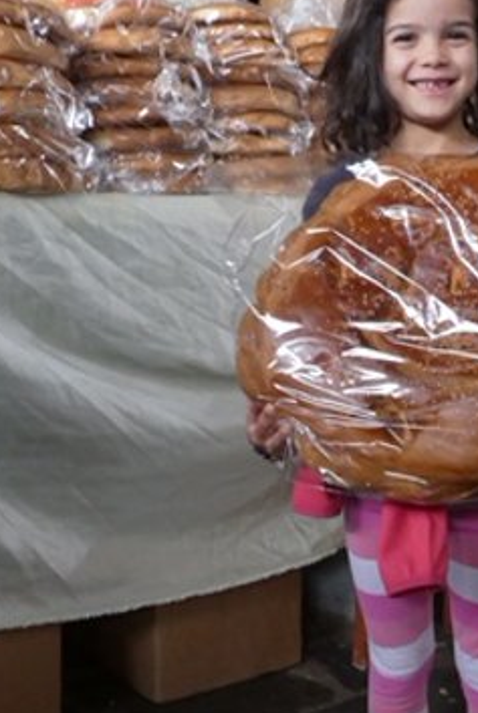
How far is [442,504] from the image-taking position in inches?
45.8

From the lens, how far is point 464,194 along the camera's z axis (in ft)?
3.83

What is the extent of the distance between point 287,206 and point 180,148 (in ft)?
0.81

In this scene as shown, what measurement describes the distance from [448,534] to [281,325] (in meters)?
0.35

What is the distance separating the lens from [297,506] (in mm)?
1348

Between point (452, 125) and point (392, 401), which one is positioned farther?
point (452, 125)

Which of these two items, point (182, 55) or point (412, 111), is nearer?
point (412, 111)

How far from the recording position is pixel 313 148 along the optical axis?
228cm

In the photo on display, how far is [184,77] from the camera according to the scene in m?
2.11

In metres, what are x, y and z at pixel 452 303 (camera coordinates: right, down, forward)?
(0.24, -0.06, 1.13)

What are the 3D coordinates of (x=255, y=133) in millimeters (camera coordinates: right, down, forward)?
(37, -484, 2218)

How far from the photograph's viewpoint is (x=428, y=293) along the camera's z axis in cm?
114

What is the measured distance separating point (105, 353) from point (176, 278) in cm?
20

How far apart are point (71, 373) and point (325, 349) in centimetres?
79

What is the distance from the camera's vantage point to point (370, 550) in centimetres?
133

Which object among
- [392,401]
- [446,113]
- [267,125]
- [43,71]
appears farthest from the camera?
[267,125]

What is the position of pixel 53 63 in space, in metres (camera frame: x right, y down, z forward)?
(-0.33, -0.53, 1.87)

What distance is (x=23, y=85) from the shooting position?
5.89 feet

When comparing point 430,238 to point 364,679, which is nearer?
point 430,238

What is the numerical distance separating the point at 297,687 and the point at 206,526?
0.46 metres

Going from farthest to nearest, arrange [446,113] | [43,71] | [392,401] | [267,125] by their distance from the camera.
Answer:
1. [267,125]
2. [43,71]
3. [446,113]
4. [392,401]

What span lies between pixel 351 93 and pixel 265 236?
0.25 m

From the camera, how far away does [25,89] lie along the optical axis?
1796 mm
